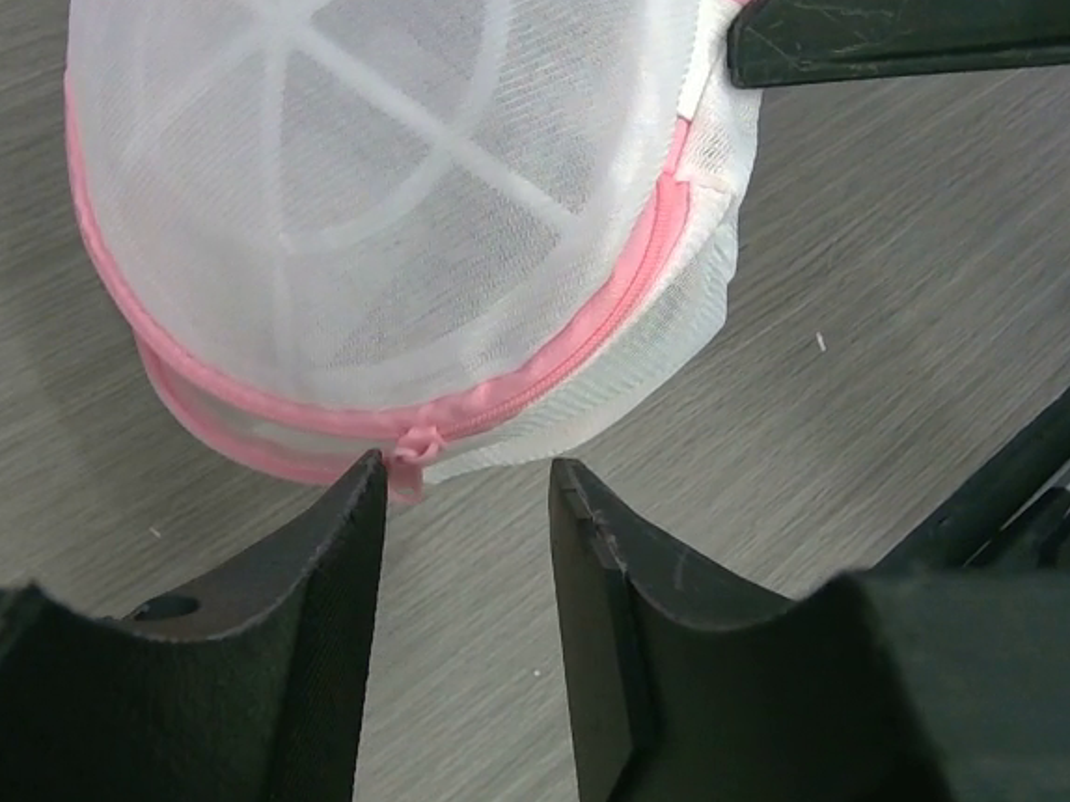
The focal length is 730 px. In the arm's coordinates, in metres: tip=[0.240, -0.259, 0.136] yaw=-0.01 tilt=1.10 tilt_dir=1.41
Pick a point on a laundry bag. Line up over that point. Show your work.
Laundry bag: at (407, 179)
Going straight down, the gripper lands at: (463, 471)
Offset right in the picture ~ -0.017 m
Offset up in the picture ~ 0.055 m
Picture right, in the arm's axes = (cos(yaw), sin(yaw)) = (cos(-0.01), sin(-0.01)) = (1.000, -0.010)
Picture up, in the arm's axes = (-sin(yaw), cos(yaw)) = (0.010, 1.000)
Move = offset right * picture right + offset up * picture up = -0.017 * (1.000, -0.010) + 0.055 * (0.010, 1.000) = (-0.016, 0.055) m
Target = tip + move = (0.240, -0.259) + (-0.016, 0.055) = (0.224, -0.204) m
Length of the move = sqrt((-0.016)**2 + 0.055**2) = 0.057 m
Already lined up (within 0.02 m)? 0.057 >= 0.02, so no
